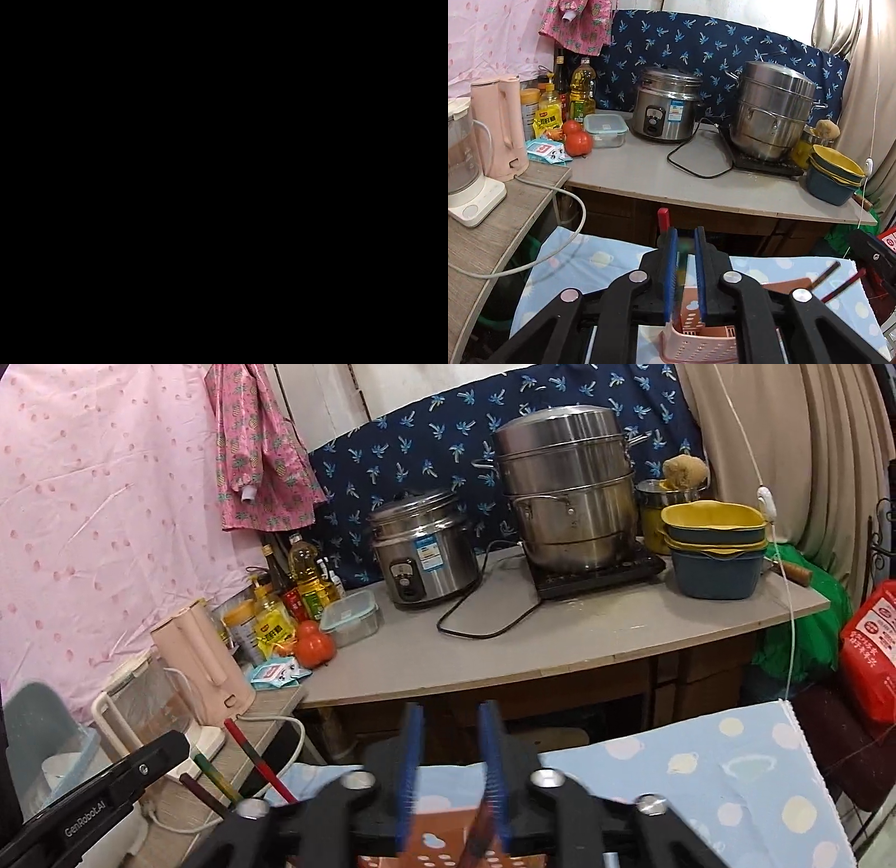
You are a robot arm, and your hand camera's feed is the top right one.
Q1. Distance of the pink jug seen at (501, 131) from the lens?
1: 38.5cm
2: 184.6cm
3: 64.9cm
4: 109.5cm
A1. 1

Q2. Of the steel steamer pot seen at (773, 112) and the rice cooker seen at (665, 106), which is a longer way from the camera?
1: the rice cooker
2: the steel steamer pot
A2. 1

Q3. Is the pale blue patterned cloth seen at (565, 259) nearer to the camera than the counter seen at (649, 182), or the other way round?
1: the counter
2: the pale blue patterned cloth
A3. 2

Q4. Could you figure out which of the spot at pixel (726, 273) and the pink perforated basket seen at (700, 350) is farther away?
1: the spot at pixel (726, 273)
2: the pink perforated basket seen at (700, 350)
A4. 2

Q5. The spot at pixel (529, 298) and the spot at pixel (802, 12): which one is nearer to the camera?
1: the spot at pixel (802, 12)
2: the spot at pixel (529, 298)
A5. 2

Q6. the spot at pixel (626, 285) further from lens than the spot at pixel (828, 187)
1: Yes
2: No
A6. 2

